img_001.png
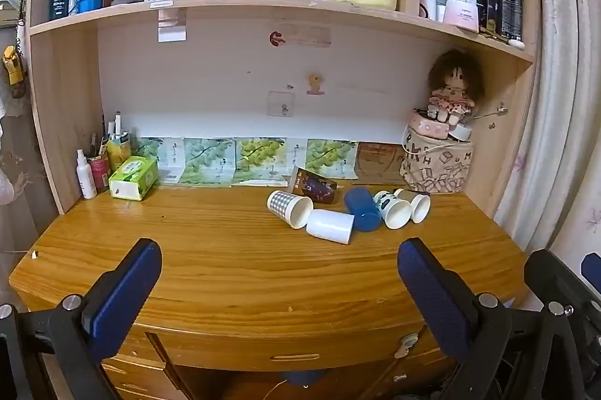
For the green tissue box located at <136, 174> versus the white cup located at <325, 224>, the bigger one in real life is the green tissue box.
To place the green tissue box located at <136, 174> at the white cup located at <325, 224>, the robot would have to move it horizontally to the right in the image.
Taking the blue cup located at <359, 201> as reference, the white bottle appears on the left side in the photo.
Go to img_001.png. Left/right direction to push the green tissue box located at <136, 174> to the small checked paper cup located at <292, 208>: right.
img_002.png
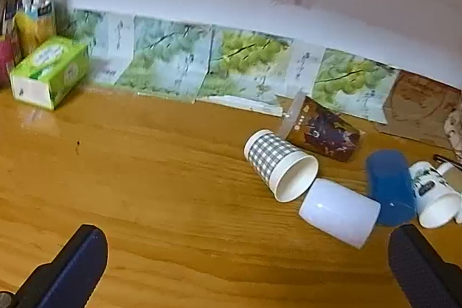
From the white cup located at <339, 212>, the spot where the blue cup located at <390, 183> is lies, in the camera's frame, 3 inches to the right, 1 inch up and 2 inches forward.
